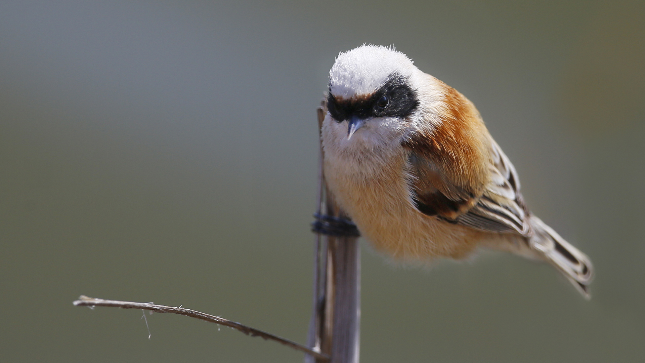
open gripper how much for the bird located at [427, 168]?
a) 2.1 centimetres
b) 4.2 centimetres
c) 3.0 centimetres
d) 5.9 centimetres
b
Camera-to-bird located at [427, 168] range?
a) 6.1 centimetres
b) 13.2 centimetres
b
